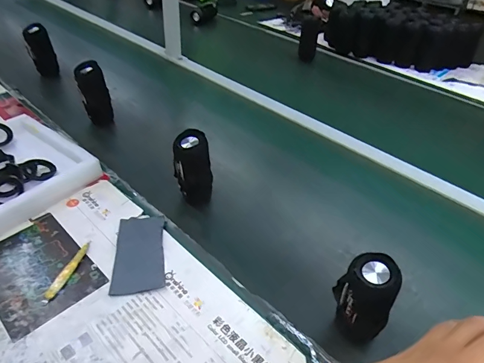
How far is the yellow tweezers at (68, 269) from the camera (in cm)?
58.1
